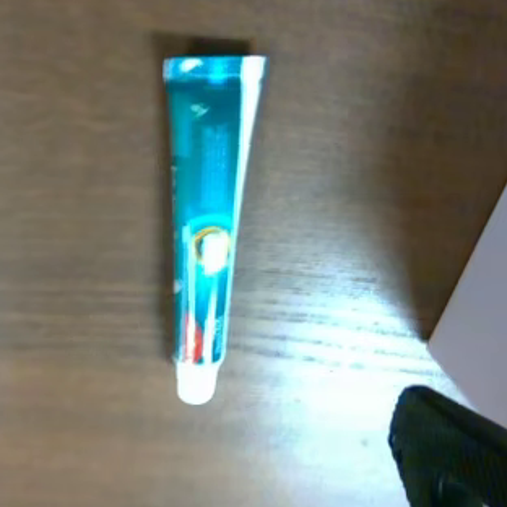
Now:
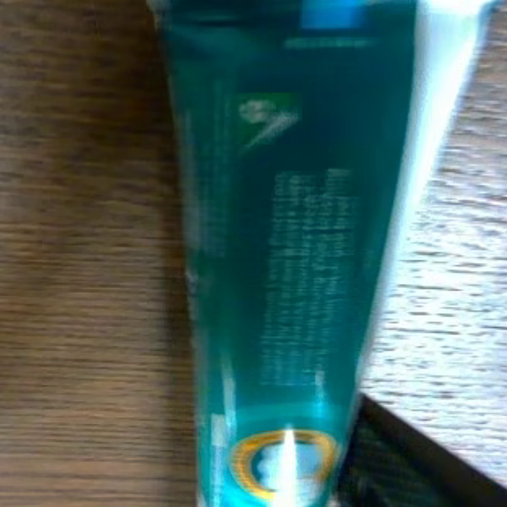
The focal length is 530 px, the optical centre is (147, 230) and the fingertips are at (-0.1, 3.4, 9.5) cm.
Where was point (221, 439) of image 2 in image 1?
[183, 233]
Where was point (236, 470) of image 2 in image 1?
[192, 250]
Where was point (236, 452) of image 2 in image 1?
[191, 241]
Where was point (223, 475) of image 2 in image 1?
[184, 252]
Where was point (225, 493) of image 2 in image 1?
[187, 262]
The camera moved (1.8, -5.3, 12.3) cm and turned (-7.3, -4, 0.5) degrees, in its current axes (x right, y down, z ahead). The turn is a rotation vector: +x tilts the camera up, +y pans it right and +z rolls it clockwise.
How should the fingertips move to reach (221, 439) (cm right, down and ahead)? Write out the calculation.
Same point in image 1: (183, 233)
Lens distortion: small
With the camera's turn undone = (183, 233) rotated by (7.3, 4, -0.5) degrees = (221, 164)
Disparity in y = 164 - 439 = -275 px
Pixels from centre = 164 - 230 = -66 px
Depth = (focal length * move down - pixels from centre * move ahead) / disparity = (530 * (-5.3) - (-66) * 12.3) / (-275) = (-2809 - (-811.8)) / (-275) = -1997.2 / (-275) = 7.3 cm
Right of the camera = (x - centre x) * depth / focal length = (221 - 147) * 7.3 / 530 = 1.0 cm
Down from the camera = (y - centre y) * depth / focal length = (439 - 230) * 7.3 / 530 = 2.9 cm
From the fingertips = (right, down, depth) - fingertips = (1.0, 2.9, 7.3) - (-0.1, 3.4, 9.5) = (1.1, -0.5, -2.2) cm
If I closed now, would that point be between the fingertips? maybe
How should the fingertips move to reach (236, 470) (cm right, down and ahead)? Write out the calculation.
Same point in image 1: (192, 250)
Lens distortion: small
With the camera's turn undone = (192, 250) rotated by (7.3, 4, -0.5) degrees = (230, 182)
Disparity in y = 182 - 470 = -288 px
Pixels from centre = 182 - 230 = -48 px
Depth = (focal length * move down - pixels from centre * move ahead) / disparity = (530 * (-5.3) - (-48) * 12.3) / (-288) = (-2809 - (-590.4)) / (-288) = -2218.6 / (-288) = 7.7 cm
Right of the camera = (x - centre x) * depth / focal length = (236 - 147) * 7.7 / 530 = 1.3 cm
Down from the camera = (y - centre y) * depth / focal length = (470 - 230) * 7.7 / 530 = 3.5 cm
From the fingertips = (right, down, depth) - fingertips = (1.3, 3.5, 7.7) - (-0.1, 3.4, 9.5) = (1.4, 0.1, -1.8) cm
If I closed now, would that point be between the fingertips? yes
